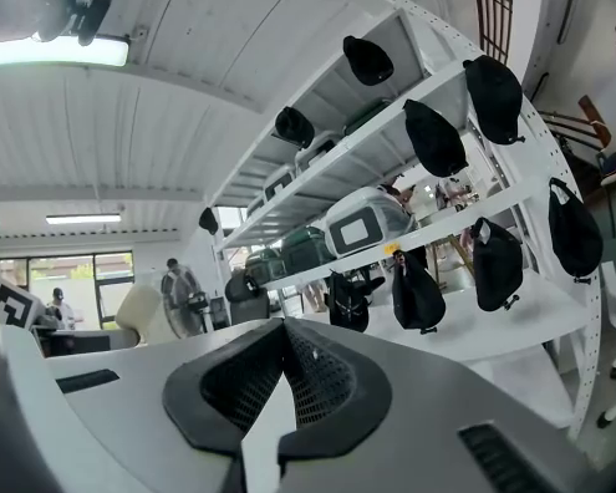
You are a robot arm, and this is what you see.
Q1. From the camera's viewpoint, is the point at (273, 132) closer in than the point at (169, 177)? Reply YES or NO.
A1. YES

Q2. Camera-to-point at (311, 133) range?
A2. 76 centimetres

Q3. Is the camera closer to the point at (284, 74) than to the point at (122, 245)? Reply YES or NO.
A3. YES

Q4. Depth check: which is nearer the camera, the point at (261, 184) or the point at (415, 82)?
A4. the point at (415, 82)

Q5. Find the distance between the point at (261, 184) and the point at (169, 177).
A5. 188 centimetres

